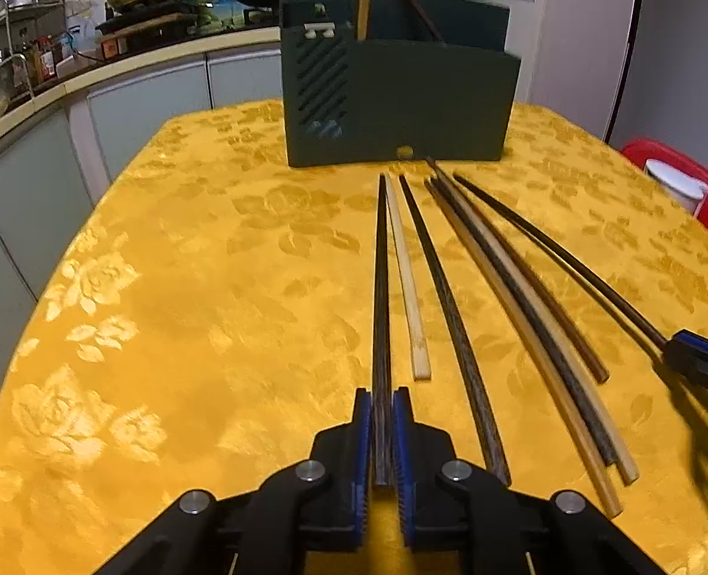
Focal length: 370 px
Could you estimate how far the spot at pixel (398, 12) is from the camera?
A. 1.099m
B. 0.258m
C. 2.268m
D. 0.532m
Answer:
B
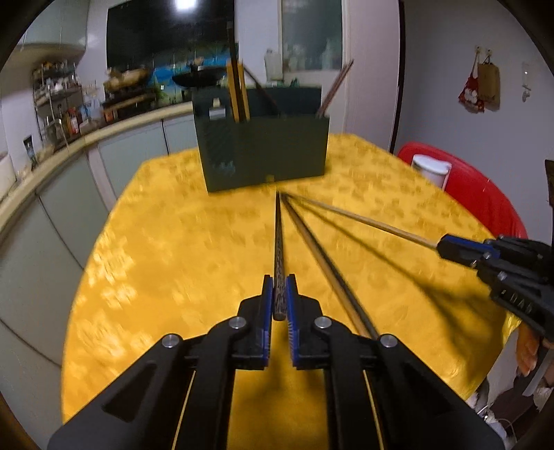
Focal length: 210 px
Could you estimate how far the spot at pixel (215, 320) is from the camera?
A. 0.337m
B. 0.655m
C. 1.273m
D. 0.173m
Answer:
D
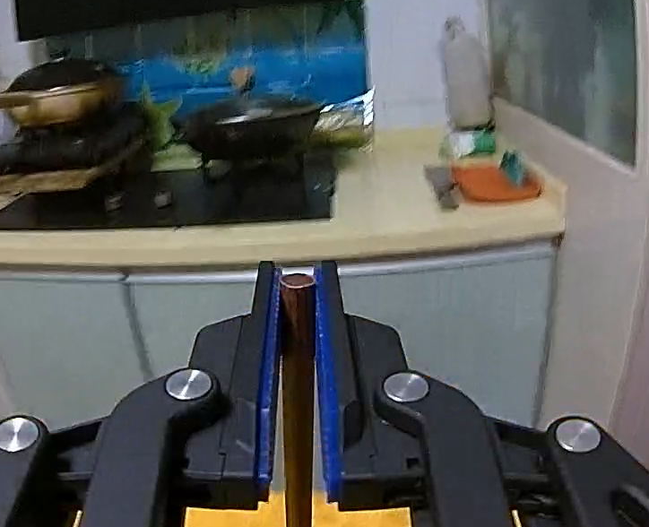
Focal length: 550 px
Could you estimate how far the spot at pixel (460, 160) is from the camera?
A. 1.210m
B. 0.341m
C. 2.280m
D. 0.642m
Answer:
A
